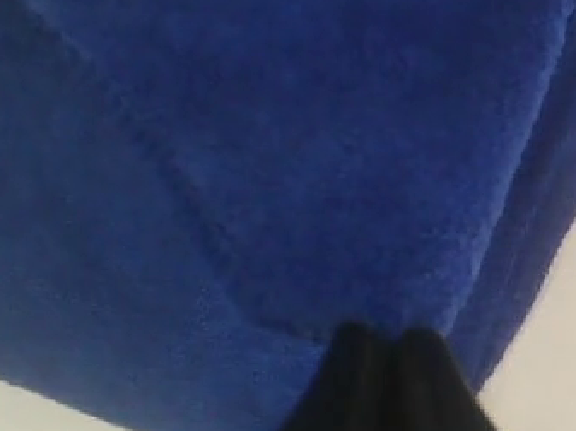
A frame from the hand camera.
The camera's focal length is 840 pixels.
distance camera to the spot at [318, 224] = 17.3 cm
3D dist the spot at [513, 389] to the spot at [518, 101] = 8.0 cm
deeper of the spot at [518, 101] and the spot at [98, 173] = the spot at [98, 173]
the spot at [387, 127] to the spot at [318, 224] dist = 2.4 cm
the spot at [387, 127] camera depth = 16.7 cm
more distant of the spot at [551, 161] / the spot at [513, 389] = the spot at [513, 389]
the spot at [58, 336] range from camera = 19.6 cm
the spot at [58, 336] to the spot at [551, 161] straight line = 11.5 cm
